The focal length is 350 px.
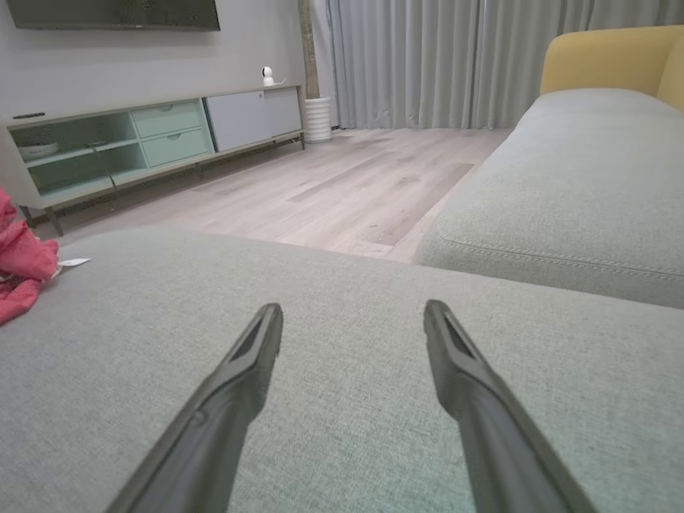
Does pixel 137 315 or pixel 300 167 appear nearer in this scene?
pixel 137 315

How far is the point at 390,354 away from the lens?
194 mm

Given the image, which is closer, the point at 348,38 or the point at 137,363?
the point at 137,363

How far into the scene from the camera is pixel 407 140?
3014mm

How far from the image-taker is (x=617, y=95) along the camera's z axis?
156.0cm

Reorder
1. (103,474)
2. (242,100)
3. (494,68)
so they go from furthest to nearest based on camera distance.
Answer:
(494,68) > (242,100) > (103,474)

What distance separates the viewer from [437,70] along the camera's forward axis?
3.284m

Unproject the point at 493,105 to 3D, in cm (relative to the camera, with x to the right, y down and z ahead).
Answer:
(133.2, -133.0, 315.6)

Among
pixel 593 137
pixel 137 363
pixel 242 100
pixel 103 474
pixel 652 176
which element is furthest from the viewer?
pixel 242 100

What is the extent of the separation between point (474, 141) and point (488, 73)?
0.796 m

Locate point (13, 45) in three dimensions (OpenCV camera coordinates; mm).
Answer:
(-1521, -983, 1639)

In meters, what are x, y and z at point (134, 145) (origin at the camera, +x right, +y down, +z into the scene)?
(-1.087, -0.578, 1.885)

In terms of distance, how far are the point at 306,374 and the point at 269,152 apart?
121.66 inches

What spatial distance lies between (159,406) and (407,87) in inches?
148.51

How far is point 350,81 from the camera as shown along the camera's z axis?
12.249 feet

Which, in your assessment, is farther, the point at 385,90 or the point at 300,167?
the point at 385,90

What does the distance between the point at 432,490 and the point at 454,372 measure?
0.258 ft

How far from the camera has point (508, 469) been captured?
5.8 centimetres

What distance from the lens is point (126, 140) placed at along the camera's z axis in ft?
6.173

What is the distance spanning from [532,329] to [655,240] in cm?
27.1

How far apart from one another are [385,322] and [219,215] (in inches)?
62.20

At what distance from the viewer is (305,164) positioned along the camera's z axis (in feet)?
8.291

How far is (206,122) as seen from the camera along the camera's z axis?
218.2 cm
